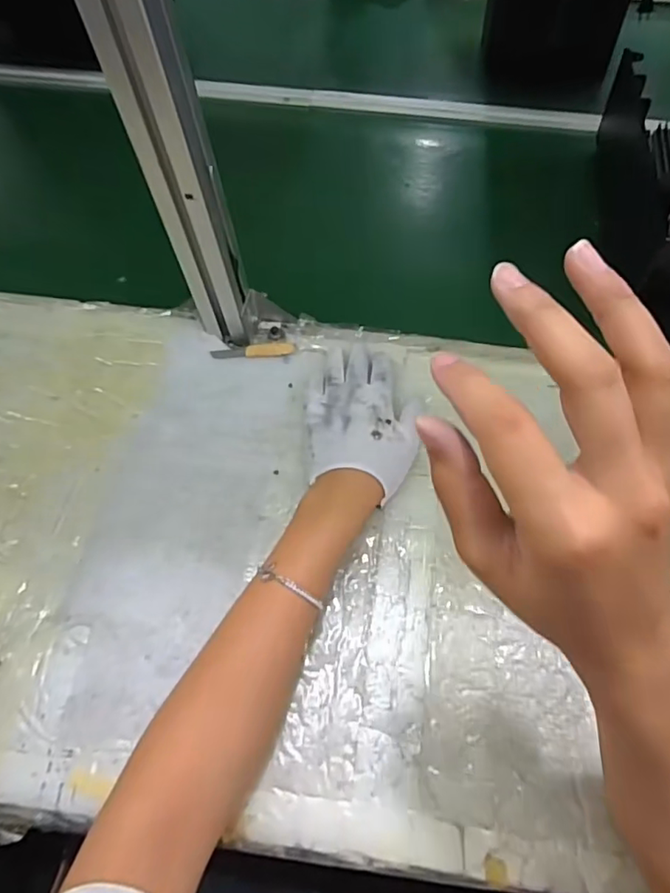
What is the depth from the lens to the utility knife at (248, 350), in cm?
55.0
